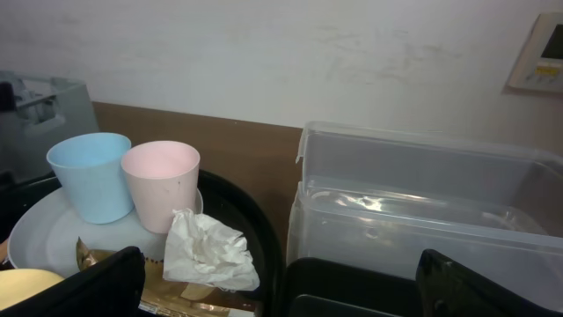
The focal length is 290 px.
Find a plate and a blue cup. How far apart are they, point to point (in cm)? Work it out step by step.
Plate: pixel (49, 228), depth ≈ 30.8 cm
Blue cup: pixel (84, 158), depth ≈ 31.7 cm
Offset across the image ≈ 8.3 cm
Depth offset = 31.7 - 30.8 = 0.9 cm
Total distance = √(offset across the image² + depth offset²) = √(8.3² + 0.9²) = 8.3 cm
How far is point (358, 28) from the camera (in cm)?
51.9
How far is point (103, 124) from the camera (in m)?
0.569
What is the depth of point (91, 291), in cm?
6.9
